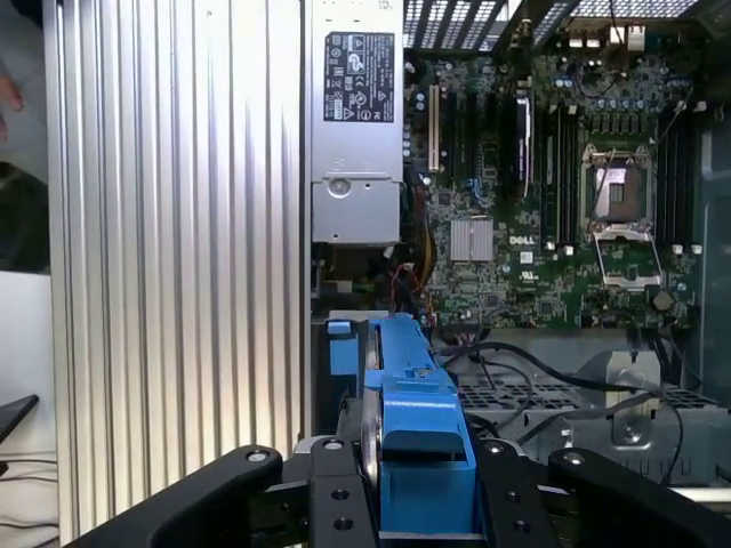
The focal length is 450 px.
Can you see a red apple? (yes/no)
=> No
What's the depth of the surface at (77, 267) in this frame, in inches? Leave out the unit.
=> 20.3
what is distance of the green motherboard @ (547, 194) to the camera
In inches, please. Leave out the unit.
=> 18.9
